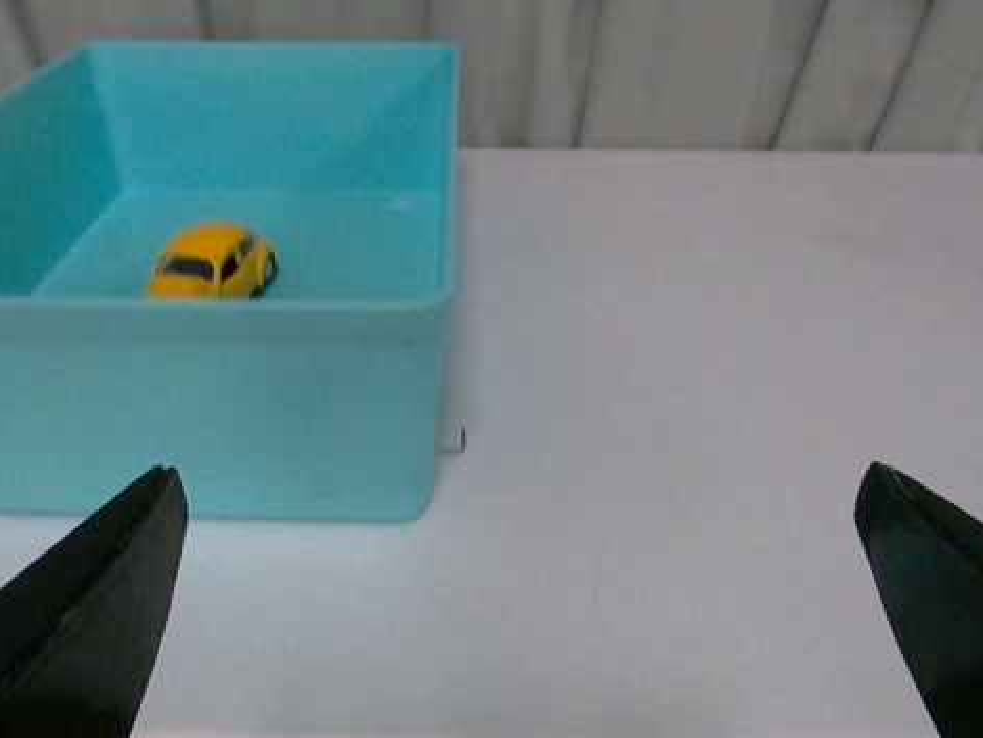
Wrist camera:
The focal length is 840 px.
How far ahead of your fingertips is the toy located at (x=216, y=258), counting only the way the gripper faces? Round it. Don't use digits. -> Twenty-nine centimetres.
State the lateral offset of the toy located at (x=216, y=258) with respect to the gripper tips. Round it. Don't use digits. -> Eleven centimetres to the left.
